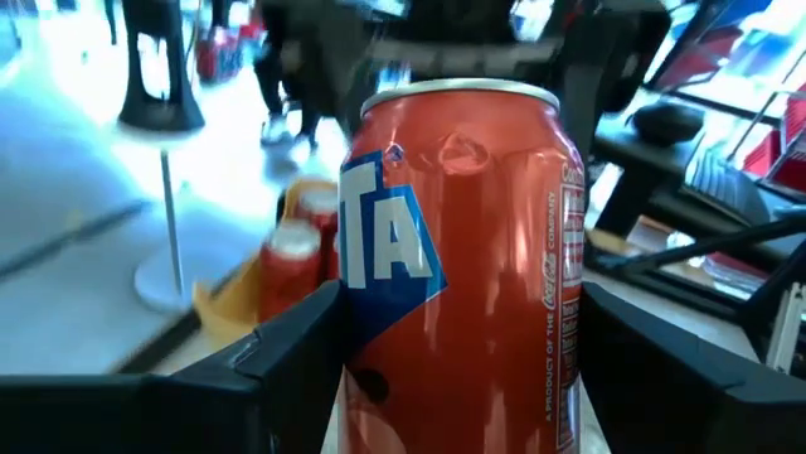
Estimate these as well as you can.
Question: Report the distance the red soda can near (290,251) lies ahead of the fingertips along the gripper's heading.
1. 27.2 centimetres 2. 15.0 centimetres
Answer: 1.

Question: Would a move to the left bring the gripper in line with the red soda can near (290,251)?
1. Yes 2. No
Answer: 1.

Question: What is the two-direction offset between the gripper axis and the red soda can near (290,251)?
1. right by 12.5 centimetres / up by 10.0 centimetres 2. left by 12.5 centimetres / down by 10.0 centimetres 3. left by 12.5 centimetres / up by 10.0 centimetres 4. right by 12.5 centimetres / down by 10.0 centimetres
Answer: 2.

